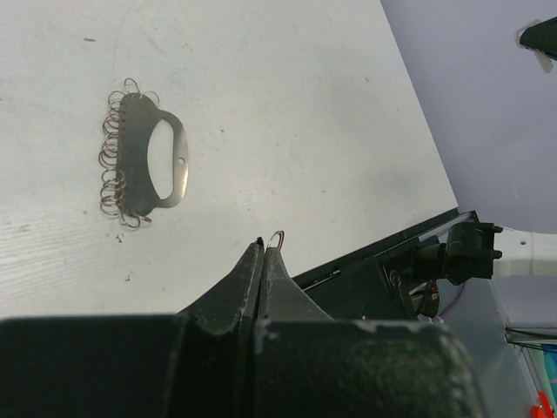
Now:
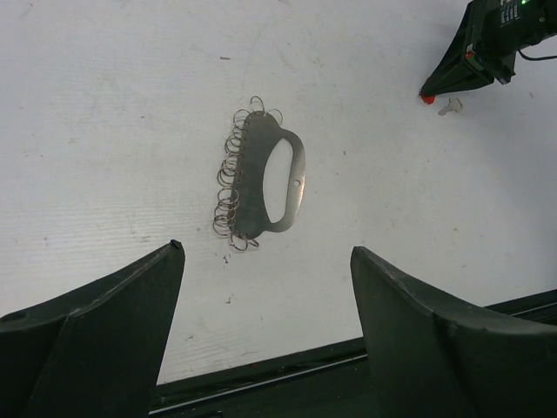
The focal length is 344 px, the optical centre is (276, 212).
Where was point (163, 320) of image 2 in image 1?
on the gripper
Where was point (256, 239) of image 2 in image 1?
[148, 216]
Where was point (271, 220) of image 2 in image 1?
[161, 197]
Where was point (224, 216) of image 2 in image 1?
[112, 197]
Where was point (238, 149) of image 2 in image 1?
[117, 130]
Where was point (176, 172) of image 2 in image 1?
[51, 157]
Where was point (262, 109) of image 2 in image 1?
[137, 91]
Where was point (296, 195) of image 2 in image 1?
[181, 172]
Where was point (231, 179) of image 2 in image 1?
[113, 161]
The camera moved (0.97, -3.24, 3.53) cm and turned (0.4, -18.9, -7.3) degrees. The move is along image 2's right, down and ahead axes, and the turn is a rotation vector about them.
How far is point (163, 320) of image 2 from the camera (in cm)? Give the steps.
Match in image 1: it moves with the camera, so can't triangulate
Estimated depth ≈ 12.6 cm
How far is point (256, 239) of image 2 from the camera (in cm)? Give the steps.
Match in image 1: (148, 216)
Lens distortion: small
Corrected for the turn = (148, 216) rotated by (-0.4, 18.9, 7.3) degrees = (267, 210)
Shift in y = 210 - 239 = -29 px
Pixels from centre = 210 - 212 = -2 px
Depth = (focal length * move down - pixels from centre * move ahead) / shift = (344 * (-3.24) - (-2) * 3.53) / (-29) = (-1114.56 - (-7.06)) / (-29) = -1107.5 / (-29) = 38.2 cm
